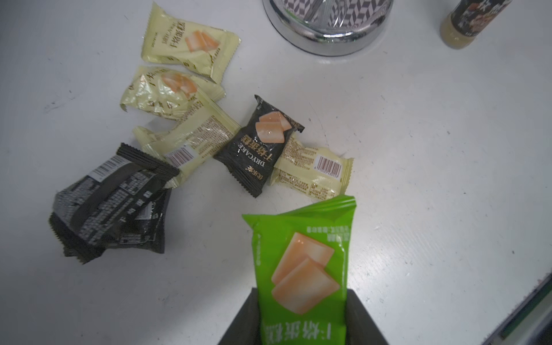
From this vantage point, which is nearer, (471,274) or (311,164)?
(311,164)

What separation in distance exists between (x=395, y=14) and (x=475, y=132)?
0.17 meters

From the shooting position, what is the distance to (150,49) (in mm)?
196

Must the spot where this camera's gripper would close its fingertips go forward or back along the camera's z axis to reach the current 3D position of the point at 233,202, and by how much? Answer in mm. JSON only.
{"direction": "forward", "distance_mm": 102}

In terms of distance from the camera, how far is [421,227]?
0.21 m

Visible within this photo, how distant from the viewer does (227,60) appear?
213 millimetres

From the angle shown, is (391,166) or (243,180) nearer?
(243,180)

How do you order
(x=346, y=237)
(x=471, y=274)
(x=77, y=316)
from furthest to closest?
(x=471, y=274) > (x=77, y=316) > (x=346, y=237)

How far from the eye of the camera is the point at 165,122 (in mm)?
205

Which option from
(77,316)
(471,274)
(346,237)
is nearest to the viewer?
(346,237)

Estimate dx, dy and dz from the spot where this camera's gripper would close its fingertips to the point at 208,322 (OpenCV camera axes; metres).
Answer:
(-0.074, 0.073, 0.085)

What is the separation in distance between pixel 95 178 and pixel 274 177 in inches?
5.59

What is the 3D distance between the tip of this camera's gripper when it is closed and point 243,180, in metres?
0.11

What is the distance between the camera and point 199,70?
0.20 meters

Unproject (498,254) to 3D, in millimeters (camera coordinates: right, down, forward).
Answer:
(230, 74, 210)

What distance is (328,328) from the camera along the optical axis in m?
0.08

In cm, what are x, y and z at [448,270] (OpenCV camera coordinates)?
(16.9, 8.8, 20.3)

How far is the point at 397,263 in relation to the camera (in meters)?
0.20

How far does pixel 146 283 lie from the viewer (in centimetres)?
18.3

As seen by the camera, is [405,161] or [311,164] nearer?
[311,164]

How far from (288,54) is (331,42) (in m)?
0.05

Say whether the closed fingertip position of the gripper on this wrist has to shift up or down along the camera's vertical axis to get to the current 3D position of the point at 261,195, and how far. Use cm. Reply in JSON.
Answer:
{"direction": "up", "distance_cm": 3.6}

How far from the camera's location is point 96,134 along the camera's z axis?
200 mm

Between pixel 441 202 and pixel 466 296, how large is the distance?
0.307ft

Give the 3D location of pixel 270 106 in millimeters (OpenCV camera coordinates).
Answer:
(-16, -69, 190)

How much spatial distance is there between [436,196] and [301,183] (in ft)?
0.50

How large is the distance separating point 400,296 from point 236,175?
0.655ft
